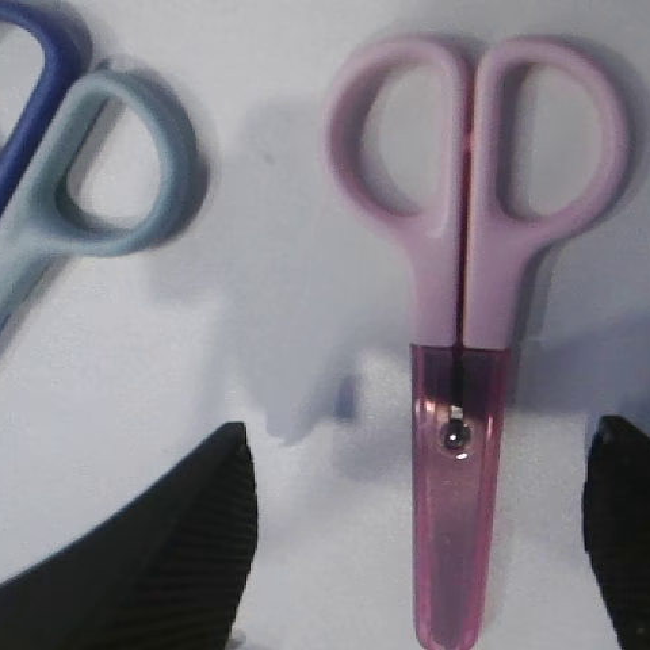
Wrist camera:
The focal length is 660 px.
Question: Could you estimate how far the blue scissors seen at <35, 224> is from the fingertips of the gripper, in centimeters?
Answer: 8.1 cm.

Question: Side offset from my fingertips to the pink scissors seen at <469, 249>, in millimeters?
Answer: Right: 10 mm.

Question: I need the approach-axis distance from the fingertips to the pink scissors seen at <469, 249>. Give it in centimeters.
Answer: 1.3 cm.

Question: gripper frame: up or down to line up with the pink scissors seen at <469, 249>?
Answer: Up.

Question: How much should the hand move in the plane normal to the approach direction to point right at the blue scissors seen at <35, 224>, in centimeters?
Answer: Left: 7.0 cm and up: 3.4 cm.

